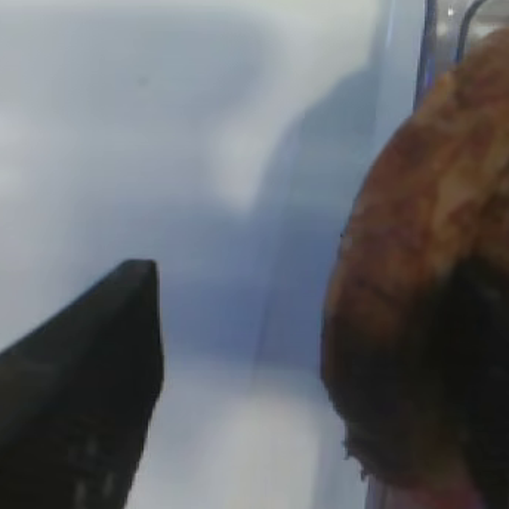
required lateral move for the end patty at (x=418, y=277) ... Right.
